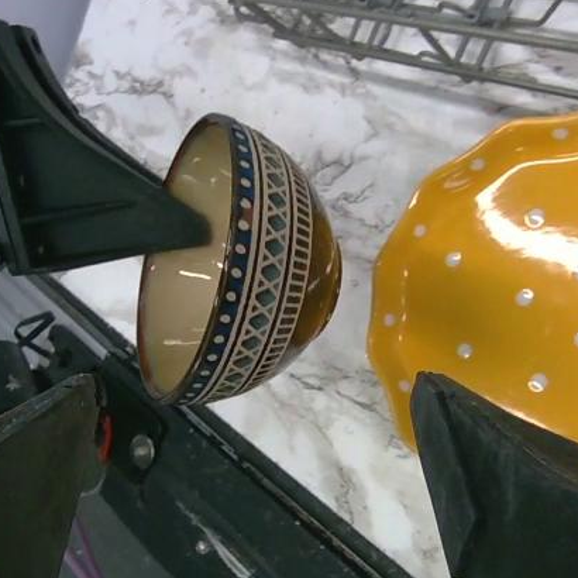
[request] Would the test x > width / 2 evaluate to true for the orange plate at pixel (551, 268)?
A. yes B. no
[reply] A.
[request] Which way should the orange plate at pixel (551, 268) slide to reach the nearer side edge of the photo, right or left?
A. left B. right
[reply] B.
